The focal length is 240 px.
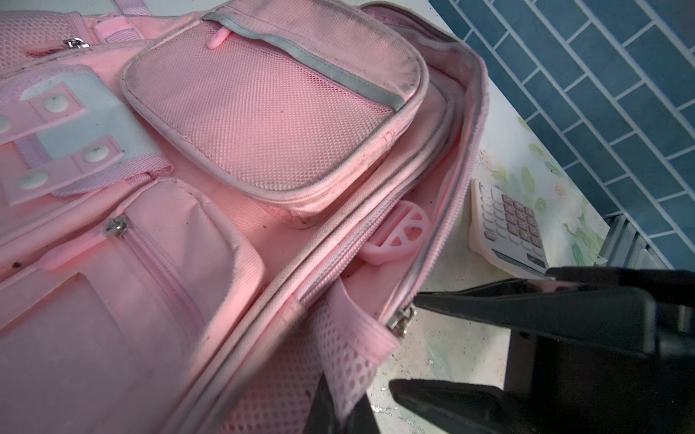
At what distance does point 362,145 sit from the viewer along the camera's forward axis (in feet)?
0.390

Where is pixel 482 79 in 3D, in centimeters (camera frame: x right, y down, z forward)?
(7.9, -8.0, 13.3)

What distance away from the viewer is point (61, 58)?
17.4 centimetres

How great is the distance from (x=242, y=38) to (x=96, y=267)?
6.72 inches

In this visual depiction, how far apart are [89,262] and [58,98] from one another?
10.9 cm

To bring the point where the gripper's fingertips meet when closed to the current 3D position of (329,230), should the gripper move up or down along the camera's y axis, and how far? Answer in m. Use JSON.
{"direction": "up", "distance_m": 0.053}

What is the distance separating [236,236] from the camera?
0.356ft

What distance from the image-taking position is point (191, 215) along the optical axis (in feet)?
0.391

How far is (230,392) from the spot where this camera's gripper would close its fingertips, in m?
0.041

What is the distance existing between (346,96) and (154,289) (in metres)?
0.134

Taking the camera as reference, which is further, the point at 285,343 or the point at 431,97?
the point at 431,97

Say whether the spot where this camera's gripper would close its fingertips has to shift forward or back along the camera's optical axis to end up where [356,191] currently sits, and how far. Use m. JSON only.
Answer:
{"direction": "forward", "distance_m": 0.022}

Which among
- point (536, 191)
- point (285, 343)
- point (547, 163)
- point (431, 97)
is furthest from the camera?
point (547, 163)

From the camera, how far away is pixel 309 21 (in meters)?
0.176

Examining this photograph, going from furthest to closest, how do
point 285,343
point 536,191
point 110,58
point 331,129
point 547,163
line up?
point 547,163 > point 536,191 > point 110,58 > point 331,129 > point 285,343

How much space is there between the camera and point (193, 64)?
0.564 feet

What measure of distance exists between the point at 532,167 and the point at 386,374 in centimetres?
44.2

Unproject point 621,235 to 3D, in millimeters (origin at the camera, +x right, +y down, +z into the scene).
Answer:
(542, -1, 465)

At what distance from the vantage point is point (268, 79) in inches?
6.06

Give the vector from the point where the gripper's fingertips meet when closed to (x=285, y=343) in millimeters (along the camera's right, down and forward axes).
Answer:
(-21, -9, 7)

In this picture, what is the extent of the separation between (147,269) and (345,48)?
166 millimetres

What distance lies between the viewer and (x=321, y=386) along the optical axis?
0.082 metres

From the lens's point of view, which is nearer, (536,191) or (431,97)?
(431,97)

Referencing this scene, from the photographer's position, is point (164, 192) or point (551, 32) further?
point (551, 32)

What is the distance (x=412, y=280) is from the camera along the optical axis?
3.78 inches

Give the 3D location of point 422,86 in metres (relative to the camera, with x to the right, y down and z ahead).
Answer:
(0.046, -0.077, 0.134)

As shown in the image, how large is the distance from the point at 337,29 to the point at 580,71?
536 mm
